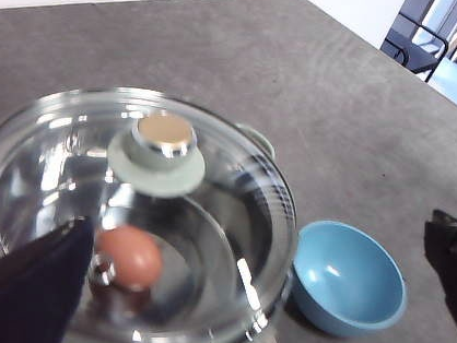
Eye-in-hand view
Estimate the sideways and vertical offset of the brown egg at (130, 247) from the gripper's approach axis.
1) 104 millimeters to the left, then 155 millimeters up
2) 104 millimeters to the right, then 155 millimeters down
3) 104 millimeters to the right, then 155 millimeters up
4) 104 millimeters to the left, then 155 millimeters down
4
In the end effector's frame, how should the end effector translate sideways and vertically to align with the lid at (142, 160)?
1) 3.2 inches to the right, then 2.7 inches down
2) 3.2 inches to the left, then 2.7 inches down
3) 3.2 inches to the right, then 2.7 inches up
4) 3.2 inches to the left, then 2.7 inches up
2
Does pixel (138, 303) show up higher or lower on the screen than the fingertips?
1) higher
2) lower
2
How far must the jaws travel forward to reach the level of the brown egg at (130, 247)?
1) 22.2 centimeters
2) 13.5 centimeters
1
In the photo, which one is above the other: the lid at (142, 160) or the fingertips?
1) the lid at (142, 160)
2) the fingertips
1
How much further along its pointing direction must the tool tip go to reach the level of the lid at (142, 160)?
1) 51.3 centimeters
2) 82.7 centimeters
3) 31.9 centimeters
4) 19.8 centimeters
4
